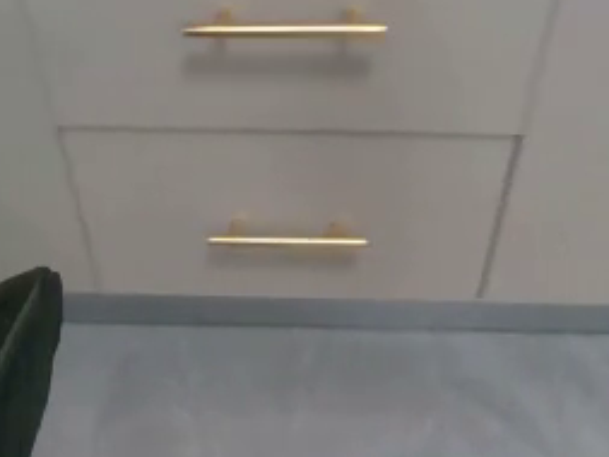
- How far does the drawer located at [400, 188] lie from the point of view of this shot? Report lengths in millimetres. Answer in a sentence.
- The z-distance from the camera to the drawer located at [400, 188] is 749 millimetres.
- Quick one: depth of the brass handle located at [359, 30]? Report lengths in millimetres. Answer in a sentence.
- The z-distance from the camera to the brass handle located at [359, 30] is 607 millimetres.
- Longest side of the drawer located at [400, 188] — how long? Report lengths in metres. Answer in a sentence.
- The maximum extent of the drawer located at [400, 188] is roughly 0.404 metres.
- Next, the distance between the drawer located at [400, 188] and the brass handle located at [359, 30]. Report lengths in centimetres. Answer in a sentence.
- The straight-line distance between the drawer located at [400, 188] and the brass handle located at [359, 30] is 18.2 centimetres.
